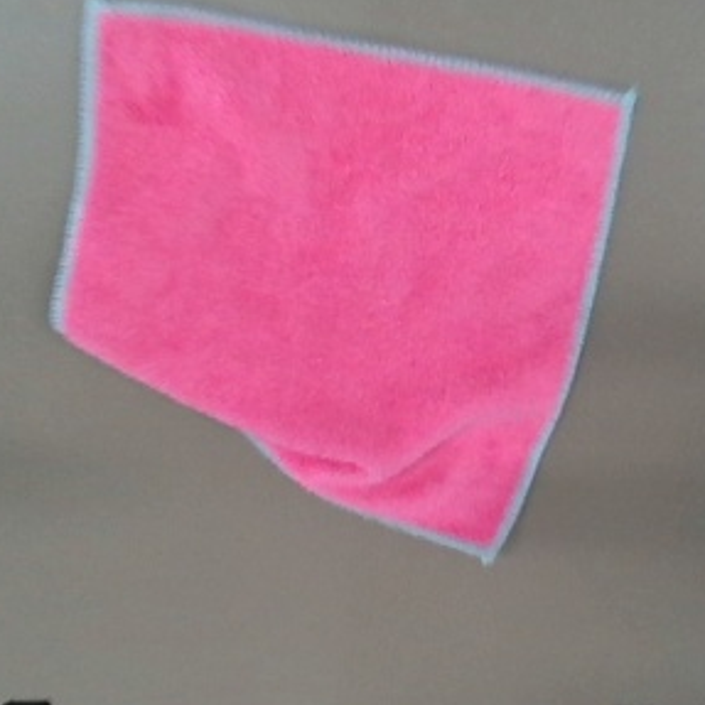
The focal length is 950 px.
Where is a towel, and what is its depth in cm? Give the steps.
Position in the image: (335, 241)
Opposite edges: (67, 229), (582, 332)
Span in pixels = √((582 − 67)² + (332 − 229)²) = 525 px
True span ≈ 24.3 cm
Depth = focal length × true span ÷ span in pixels = 950 × 24.3 ÷ 525 = 44.0 cm
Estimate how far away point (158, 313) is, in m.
0.447
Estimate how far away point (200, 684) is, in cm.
50.3
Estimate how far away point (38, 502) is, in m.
0.475
